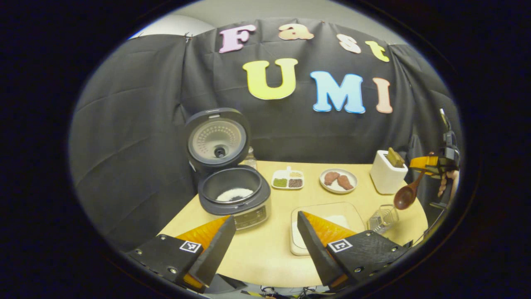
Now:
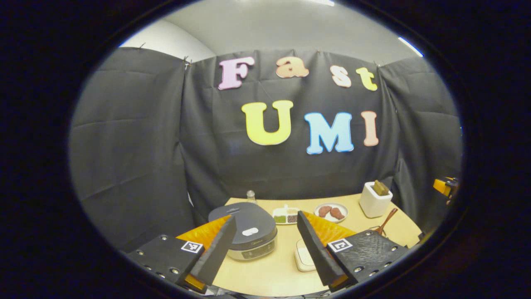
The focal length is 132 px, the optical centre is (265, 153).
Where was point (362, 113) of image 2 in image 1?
[374, 79]
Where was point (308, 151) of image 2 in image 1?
[315, 108]
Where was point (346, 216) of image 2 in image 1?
[354, 187]
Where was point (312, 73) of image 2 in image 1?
[318, 37]
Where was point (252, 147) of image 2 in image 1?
[253, 102]
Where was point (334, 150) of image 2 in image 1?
[344, 109]
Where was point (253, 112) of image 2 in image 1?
[255, 69]
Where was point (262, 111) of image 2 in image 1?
[265, 68]
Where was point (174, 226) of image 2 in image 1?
[172, 193]
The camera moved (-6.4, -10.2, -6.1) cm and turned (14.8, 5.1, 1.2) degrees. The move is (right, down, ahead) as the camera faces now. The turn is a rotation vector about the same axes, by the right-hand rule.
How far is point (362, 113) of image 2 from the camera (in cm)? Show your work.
Match in image 1: (374, 79)
Lens distortion: too large to triangulate
Estimated depth ≈ 82.1 cm
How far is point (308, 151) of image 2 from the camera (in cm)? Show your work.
Match in image 1: (315, 108)
Lens distortion: too large to triangulate
Estimated depth ≈ 93.2 cm
